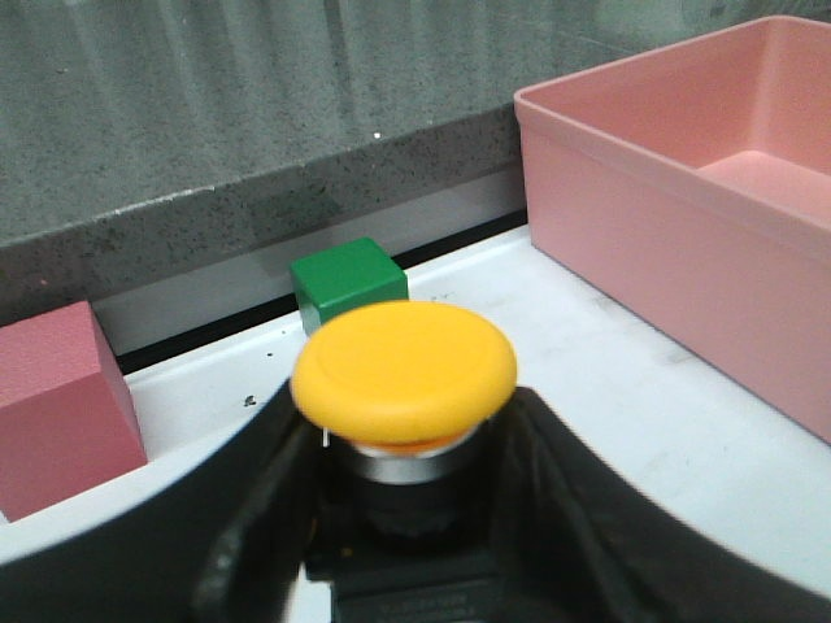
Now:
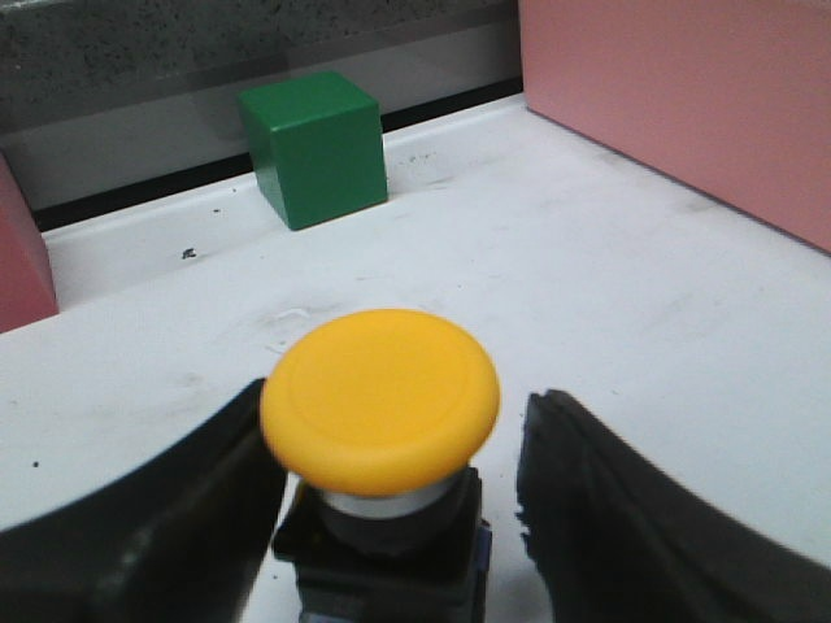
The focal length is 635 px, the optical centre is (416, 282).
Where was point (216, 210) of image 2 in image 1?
[269, 354]
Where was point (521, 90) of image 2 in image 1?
[526, 223]
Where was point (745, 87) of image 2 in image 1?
[708, 277]
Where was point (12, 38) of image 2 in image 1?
[110, 235]
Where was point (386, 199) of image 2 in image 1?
hidden
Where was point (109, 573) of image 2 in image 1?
on the gripper
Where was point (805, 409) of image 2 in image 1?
hidden
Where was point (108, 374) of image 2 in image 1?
hidden
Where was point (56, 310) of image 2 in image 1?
[145, 460]
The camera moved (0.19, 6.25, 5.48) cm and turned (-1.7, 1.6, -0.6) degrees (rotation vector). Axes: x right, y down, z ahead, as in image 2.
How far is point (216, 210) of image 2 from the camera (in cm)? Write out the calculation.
In image 1: (269, 354)
Lens distortion: small
With the camera's turn undone = (269, 354) rotated by (1.7, -1.6, 0.6) degrees = (250, 334)
Disparity in y = 334 − 210 = 124 px
Pixels from centre = 334 − 282 = 52 px
Depth = (focal length × move down − pixels from centre × move ahead) / disparity = (635 × 6.25 − 52 × 5.48) / 124 = (3968.75 − 284.96) / 124 = 3683.79 / 124 = 29.7 cm
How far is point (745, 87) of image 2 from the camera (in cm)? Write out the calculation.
In image 1: (708, 277)
Lens distortion: small
With the camera's turn undone = (708, 277) rotated by (1.7, -1.6, 0.6) degrees = (687, 261)
Disparity in y = 261 − 87 = 174 px
Pixels from centre = 261 − 282 = -21 px
Depth = (focal length × move down − pixels from centre × move ahead) / disparity = (635 × 6.25 − (-21) × 5.48) / 174 = (3968.75 − (-115.08)) / 174 = 4083.83 / 174 = 23.5 cm
